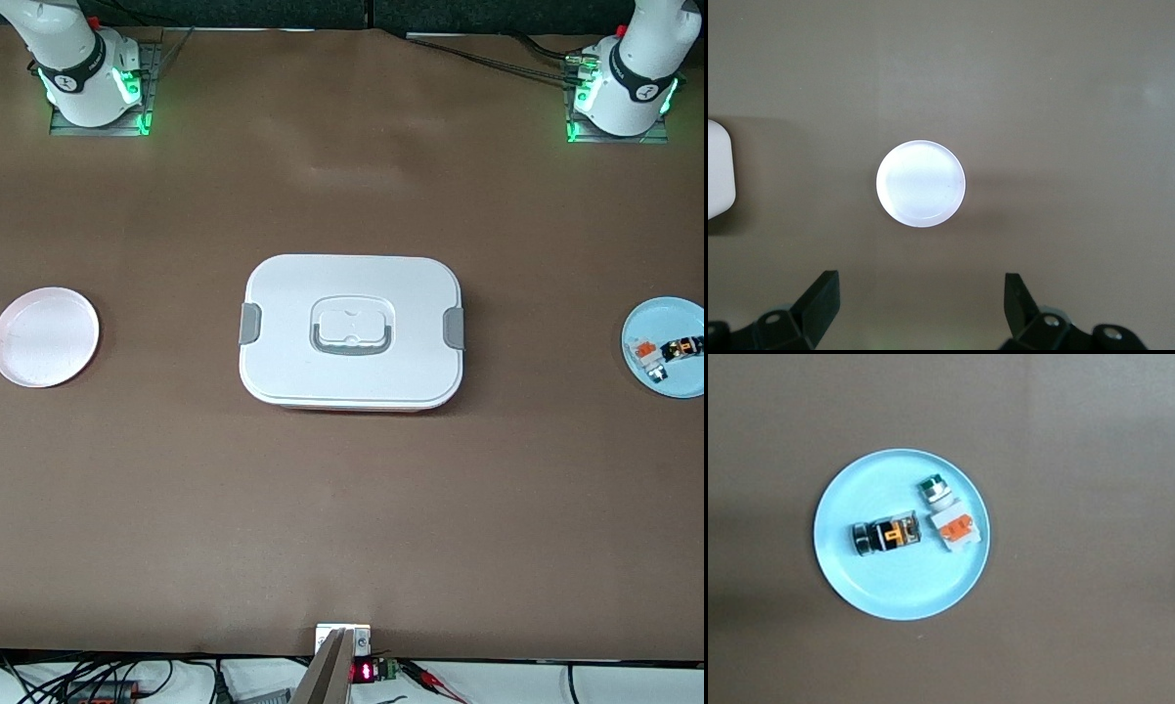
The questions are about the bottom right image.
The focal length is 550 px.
**Question:** Width of the blue plate at (901, 589) please. Report lengths in mm.
**Answer:** Best guess: 187mm.

